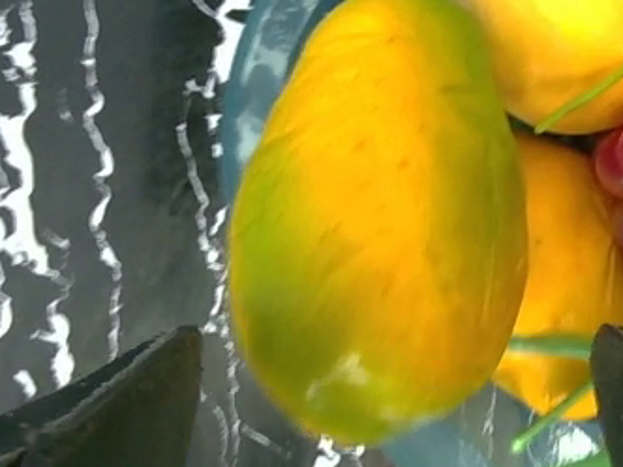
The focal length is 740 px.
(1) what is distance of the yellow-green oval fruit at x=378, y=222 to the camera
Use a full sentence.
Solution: The distance between the lens and the yellow-green oval fruit at x=378, y=222 is 0.137 meters.
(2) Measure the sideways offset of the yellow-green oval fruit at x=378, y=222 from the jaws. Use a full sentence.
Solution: I need to move sideways to line up with the yellow-green oval fruit at x=378, y=222, and the move is 0.003 meters to the left.
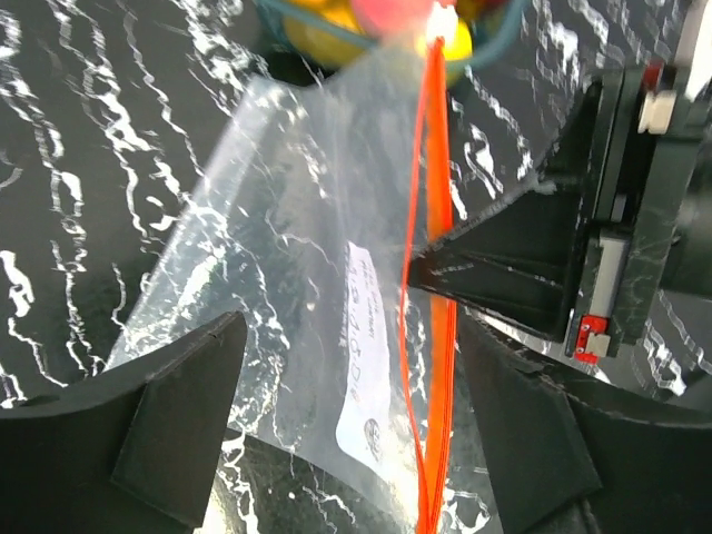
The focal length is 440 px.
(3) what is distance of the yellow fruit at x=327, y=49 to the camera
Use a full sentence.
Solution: The distance between the lens and the yellow fruit at x=327, y=49 is 0.358 meters.
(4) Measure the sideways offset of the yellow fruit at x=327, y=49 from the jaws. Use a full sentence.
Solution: I need to move sideways to line up with the yellow fruit at x=327, y=49, and the move is 0.025 meters to the left.
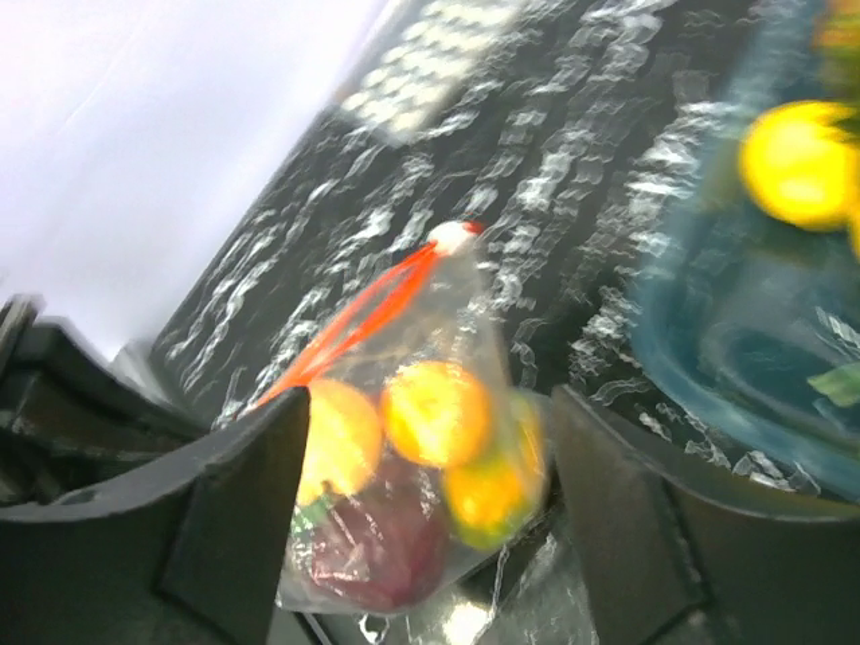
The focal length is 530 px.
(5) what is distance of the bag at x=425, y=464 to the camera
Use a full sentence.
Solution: The distance between the lens and the bag at x=425, y=464 is 0.308 meters.
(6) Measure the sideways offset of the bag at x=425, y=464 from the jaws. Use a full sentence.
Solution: I need to move sideways to line up with the bag at x=425, y=464, and the move is 0.004 meters to the left.
